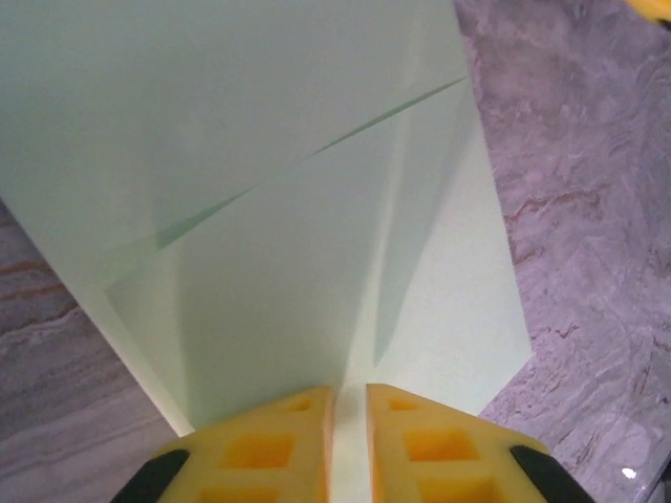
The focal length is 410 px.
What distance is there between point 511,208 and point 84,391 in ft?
0.373

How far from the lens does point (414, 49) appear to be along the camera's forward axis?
93 mm

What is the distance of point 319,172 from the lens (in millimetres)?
84

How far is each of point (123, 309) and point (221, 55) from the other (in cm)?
4.6

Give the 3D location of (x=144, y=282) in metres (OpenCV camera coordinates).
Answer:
(-0.033, 0.005, 0.069)

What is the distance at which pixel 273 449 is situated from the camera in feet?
0.233

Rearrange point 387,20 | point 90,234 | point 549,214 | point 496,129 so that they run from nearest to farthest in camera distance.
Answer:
1. point 90,234
2. point 387,20
3. point 496,129
4. point 549,214

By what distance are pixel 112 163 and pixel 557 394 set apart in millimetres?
165

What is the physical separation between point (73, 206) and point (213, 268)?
0.078ft

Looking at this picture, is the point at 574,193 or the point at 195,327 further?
the point at 574,193

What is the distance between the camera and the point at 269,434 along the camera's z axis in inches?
2.77

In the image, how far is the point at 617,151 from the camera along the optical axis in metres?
0.153

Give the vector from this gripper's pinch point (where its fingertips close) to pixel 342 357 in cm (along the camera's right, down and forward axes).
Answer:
(-0.1, -1.1, 0.2)

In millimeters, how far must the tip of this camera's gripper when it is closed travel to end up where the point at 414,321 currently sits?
29

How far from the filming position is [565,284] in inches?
5.78

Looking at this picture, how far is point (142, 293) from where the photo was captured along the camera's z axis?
69 mm

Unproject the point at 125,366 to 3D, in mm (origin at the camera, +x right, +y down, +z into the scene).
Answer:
(-37, 19, 69)

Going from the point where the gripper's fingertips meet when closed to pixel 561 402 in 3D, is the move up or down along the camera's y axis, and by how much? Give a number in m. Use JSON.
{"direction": "down", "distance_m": 0.024}

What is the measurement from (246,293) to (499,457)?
5.1 centimetres

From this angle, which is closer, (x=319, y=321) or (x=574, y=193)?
(x=319, y=321)

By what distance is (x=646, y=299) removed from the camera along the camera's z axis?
0.624 ft

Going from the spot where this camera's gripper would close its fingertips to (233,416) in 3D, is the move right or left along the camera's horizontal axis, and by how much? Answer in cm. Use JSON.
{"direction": "left", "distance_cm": 2.3}

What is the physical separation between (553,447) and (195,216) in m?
0.164

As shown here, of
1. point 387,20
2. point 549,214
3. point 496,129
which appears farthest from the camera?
point 549,214

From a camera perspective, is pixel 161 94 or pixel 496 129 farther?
pixel 496 129

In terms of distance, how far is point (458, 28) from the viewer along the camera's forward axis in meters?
0.099

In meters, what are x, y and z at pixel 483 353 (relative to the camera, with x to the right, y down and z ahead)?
(0.044, 0.031, 0.126)
